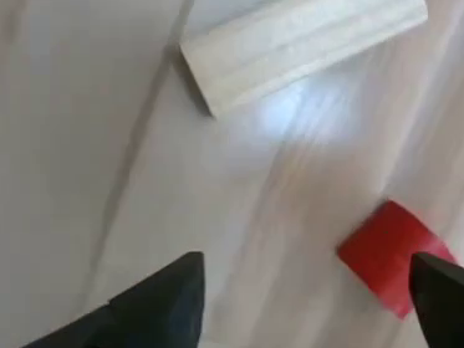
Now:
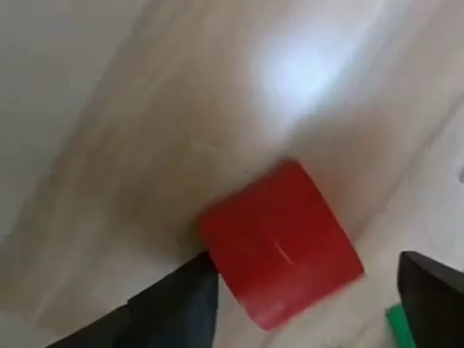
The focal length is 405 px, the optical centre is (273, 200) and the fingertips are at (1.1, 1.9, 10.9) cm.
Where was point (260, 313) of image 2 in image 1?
[396, 306]
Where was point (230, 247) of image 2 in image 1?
[362, 263]
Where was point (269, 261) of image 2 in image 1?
[390, 269]
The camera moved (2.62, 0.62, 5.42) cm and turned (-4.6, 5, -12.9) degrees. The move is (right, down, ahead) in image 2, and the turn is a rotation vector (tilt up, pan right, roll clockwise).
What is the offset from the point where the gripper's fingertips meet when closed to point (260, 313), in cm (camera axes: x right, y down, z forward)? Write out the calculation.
Same point in image 1: (396, 306)
Lens distortion: small
Corrected for the turn = (396, 306) rotated by (4.6, -5, 12.9) degrees = (335, 290)
Parallax in x = 335 − 260 = 75 px
Pixels from centre = 335 − 273 = 62 px
Depth = (focal length × move right − pixels from centre × move ahead) ÷ parallax = (405 × 2.62 − 62 × 5.42) ÷ 75 = (1061.1 − 336.04) ÷ 75 = 725.06 ÷ 75 = 9.7 cm
Right of the camera = (x − centre x) × depth ÷ focal length = (260 − 273) × 9.7 ÷ 405 = -0.3 cm
Down from the camera = (y − centre y) × depth ÷ focal length = (313 − 200) × 9.7 ÷ 405 = 2.7 cm
From the fingertips = (right, down, depth) − fingertips = (-0.3, 2.7, 9.7) − (1.1, 1.9, 10.9) = (-1.4, 0.8, -1.2) cm
Would the fingertips close on that exact spot? yes
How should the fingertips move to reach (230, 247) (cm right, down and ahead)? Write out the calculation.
Same point in image 1: (362, 263)
Lens distortion: small
Corrected for the turn = (362, 263) rotated by (4.6, -5, 12.9) degrees = (313, 244)
Parallax in x = 313 − 230 = 83 px
Pixels from centre = 313 − 273 = 40 px
Depth = (focal length × move right − pixels from centre × move ahead) ÷ parallax = (405 × 2.62 − 40 × 5.42) ÷ 83 = (1061.1 − 216.8) ÷ 83 = 844.3 ÷ 83 = 10.2 cm
Right of the camera = (x − centre x) × depth ÷ focal length = (230 − 273) × 10.2 ÷ 405 = -1.1 cm
Down from the camera = (y − centre y) × depth ÷ focal length = (247 − 200) × 10.2 ÷ 405 = 1.2 cm
From the fingertips = (right, down, depth) − fingertips = (-1.1, 1.2, 10.2) − (1.1, 1.9, 10.9) = (-2.2, -0.7, -0.7) cm
Would the fingertips close on that exact spot? maybe
